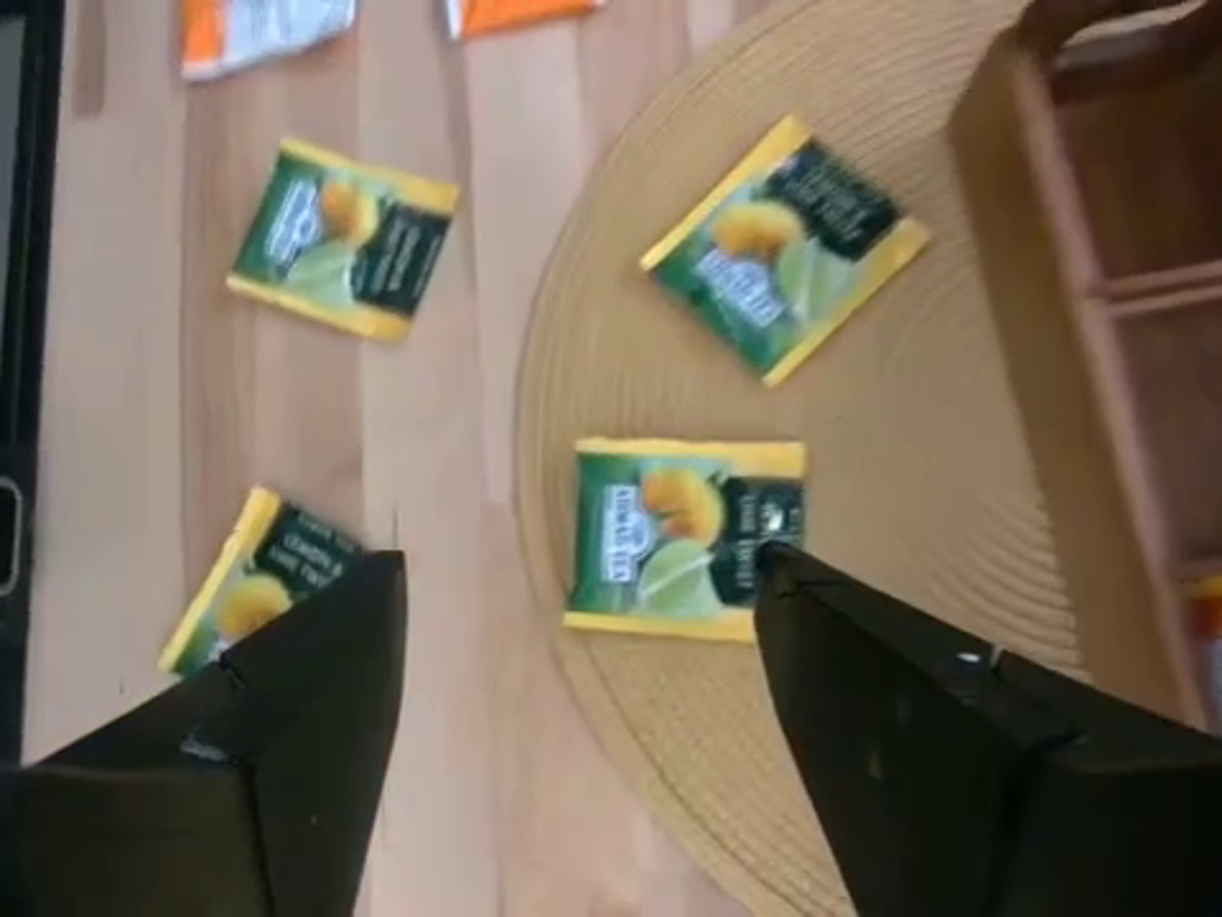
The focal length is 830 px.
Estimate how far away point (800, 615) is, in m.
0.09
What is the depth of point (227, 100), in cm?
34.7
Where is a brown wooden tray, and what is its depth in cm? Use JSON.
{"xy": [1139, 149], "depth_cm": 26.4}
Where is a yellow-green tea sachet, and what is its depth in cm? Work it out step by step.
Location: (352, 225)
Edges: (316, 317), (369, 165)
Apparent span = √((369 - 316)² + (317 - 165)²) = 161 px
Real span ≈ 6.4 cm
Distance from the camera = focal length · real span / apparent span = 830 · 6.4 / 161 = 33.0 cm
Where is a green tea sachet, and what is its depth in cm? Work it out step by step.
Location: (793, 240)
Edges: (710, 324), (859, 178)
Apparent span = √((859 - 710)² + (324 - 178)²) = 209 px
Real span ≈ 7.3 cm
Distance from the camera = focal length · real span / apparent span = 830 · 7.3 / 209 = 29.0 cm
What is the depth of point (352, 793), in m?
0.08
